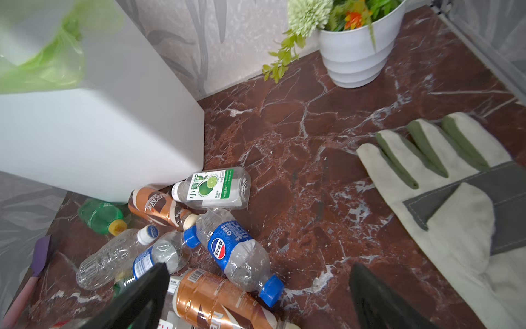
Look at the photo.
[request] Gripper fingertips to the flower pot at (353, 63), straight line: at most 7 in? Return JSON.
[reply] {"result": false}
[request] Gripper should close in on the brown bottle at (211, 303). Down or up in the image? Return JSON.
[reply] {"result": "down"}
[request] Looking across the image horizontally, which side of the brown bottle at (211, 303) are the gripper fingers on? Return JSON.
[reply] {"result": "right"}
